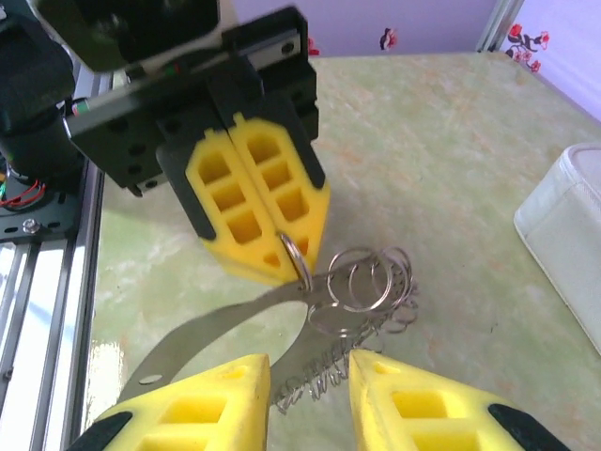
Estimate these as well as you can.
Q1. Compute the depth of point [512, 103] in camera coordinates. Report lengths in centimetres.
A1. 58.2

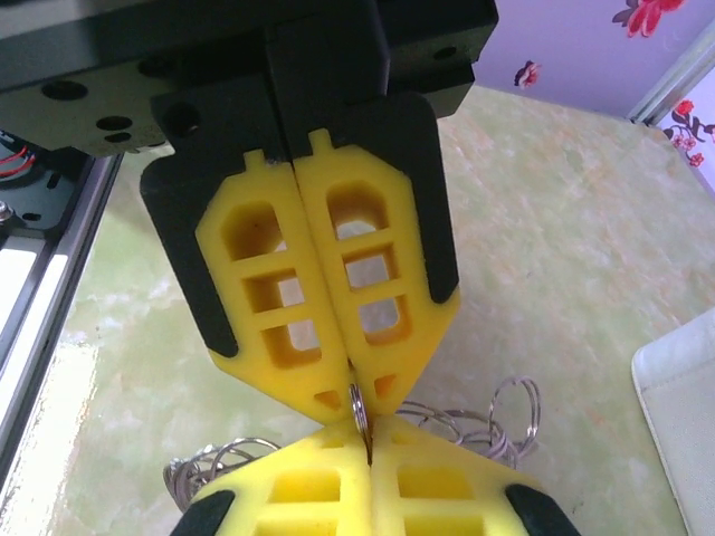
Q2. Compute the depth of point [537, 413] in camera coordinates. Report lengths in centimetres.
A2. 31.5

